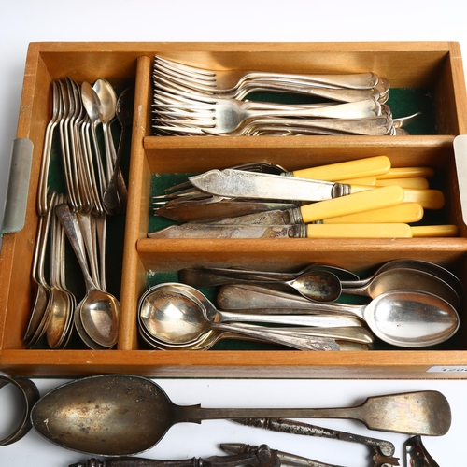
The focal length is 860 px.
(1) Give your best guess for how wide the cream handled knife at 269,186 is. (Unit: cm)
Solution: 2 cm
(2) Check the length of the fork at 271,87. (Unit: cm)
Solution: 19 cm
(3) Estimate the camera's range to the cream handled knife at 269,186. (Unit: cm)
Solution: 68 cm
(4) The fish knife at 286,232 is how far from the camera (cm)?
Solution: 67 cm
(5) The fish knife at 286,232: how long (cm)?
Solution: 20 cm
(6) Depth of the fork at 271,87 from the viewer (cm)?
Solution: 72 cm
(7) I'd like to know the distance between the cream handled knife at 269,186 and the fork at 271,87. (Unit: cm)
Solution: 10 cm
